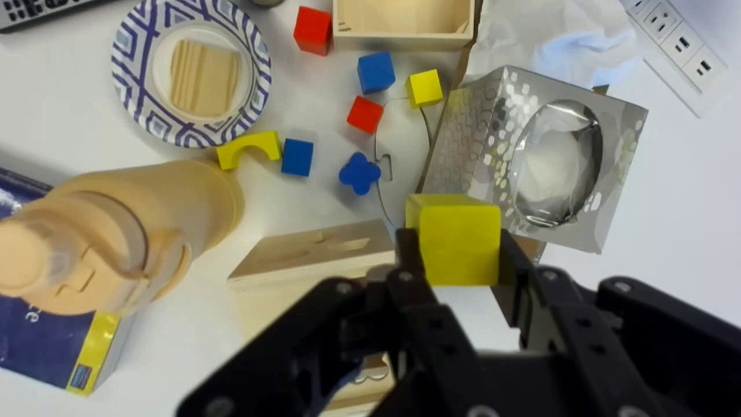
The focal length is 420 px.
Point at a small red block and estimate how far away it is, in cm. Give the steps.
Position in the image: (312, 32)
Edge pixels: (295, 27), (331, 35)
Size in pixels = √((331 − 295)² + (35 − 27)²) = 37 px
Physical size ≈ 3.4 cm
Depth = focal length × physical size / size in pixels = 420 × 3.4 / 37 = 38.6 cm
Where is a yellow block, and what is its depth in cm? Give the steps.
Position in the image: (456, 222)
Edge pixels: (419, 240), (499, 240)
Size in pixels = 499 − 419 = 80 px
Physical size ≈ 3.0 cm
Depth = focal length × physical size / size in pixels = 420 × 3.0 / 80 = 15.8 cm
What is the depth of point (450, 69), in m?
0.465
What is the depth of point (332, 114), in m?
0.461
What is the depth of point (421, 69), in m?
0.464
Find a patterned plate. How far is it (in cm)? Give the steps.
Position in the image: (209, 22)
Edge pixels: (112, 74), (270, 74)
Size in pixels = 270 − 112 = 158 px
Physical size ≈ 14.5 cm
Depth = focal length × physical size / size in pixels = 420 × 14.5 / 158 = 38.5 cm
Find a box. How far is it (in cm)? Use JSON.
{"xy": [518, 112], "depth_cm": 29.2}
